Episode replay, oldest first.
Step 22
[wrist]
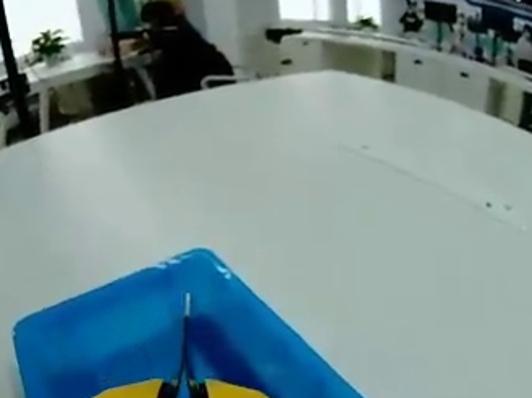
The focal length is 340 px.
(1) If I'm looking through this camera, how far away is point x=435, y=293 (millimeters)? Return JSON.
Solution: {"answer_mm": 242}
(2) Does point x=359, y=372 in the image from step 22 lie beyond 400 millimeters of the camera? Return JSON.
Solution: {"answer": false}
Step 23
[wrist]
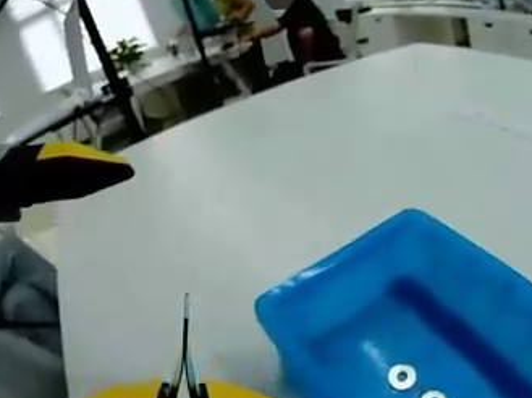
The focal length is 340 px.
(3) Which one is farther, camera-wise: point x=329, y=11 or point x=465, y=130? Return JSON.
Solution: {"answer": "point x=329, y=11"}
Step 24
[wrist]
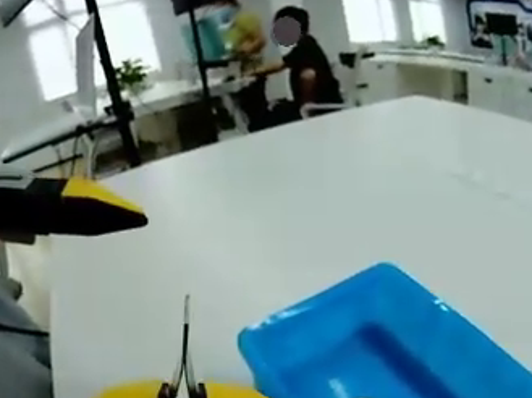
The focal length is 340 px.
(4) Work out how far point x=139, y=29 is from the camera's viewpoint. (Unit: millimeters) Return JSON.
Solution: {"answer_mm": 3686}
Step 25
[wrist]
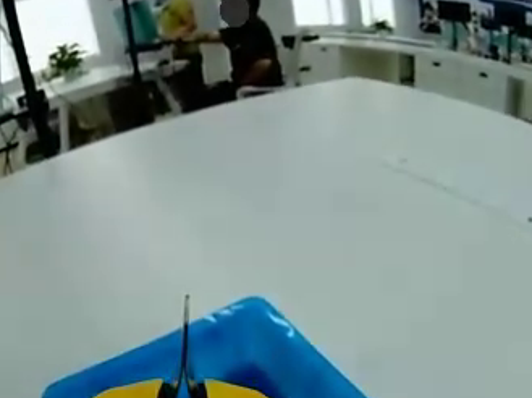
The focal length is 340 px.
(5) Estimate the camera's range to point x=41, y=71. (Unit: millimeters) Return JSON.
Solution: {"answer_mm": 3080}
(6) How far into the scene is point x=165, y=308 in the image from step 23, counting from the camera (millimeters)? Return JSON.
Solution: {"answer_mm": 248}
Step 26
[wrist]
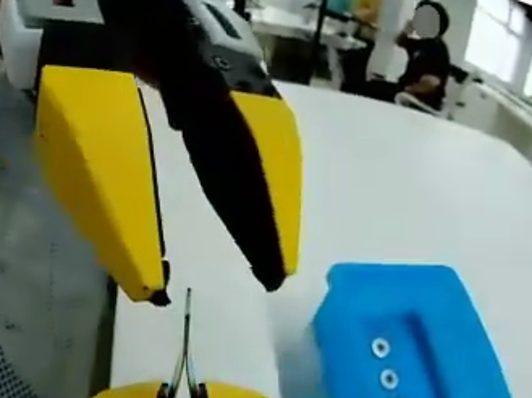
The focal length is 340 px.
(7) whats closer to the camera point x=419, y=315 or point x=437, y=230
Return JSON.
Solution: {"answer": "point x=419, y=315"}
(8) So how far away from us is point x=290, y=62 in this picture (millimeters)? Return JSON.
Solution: {"answer_mm": 2505}
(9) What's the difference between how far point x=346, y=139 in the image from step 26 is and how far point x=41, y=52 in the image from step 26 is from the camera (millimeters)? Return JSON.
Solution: {"answer_mm": 474}
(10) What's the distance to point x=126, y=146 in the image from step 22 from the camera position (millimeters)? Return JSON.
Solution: {"answer_mm": 493}
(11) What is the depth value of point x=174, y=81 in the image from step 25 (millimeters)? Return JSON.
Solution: {"answer_mm": 2160}
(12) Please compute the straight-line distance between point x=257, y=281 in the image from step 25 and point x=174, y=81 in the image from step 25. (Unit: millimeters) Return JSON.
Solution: {"answer_mm": 2167}
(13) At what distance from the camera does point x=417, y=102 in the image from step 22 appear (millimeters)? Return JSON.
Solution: {"answer_mm": 787}
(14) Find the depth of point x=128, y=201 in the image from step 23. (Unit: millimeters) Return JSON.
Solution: {"answer_mm": 431}
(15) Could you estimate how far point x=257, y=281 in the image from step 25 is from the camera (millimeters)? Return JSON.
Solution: {"answer_mm": 262}
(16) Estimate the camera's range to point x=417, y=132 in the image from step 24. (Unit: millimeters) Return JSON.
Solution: {"answer_mm": 703}
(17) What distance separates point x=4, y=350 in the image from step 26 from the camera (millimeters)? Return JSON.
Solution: {"answer_mm": 134}
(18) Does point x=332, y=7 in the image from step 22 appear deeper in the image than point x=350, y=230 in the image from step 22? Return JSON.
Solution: {"answer": true}
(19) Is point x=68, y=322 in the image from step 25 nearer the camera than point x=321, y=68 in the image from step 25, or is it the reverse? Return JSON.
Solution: {"answer": "point x=68, y=322 in the image from step 25"}
